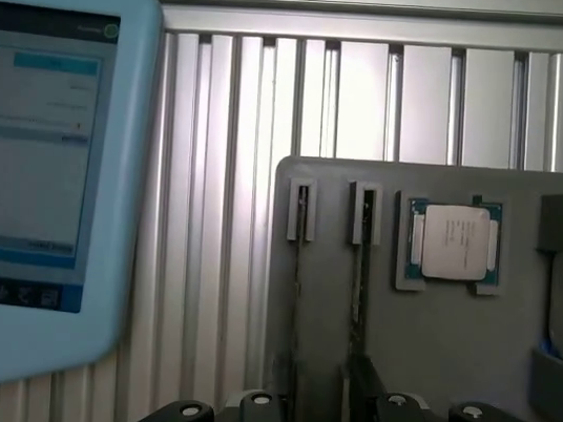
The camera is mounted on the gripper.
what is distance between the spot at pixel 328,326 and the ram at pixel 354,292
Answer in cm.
My estimate is 2.7 centimeters.
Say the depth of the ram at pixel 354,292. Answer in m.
About 0.244 meters.
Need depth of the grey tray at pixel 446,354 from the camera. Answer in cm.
24.7 centimeters or so.
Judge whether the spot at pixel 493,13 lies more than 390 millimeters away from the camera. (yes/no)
No
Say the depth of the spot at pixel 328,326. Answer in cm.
I'd estimate 24.8 centimeters.
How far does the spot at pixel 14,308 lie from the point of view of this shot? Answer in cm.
22.1 centimeters from the camera.
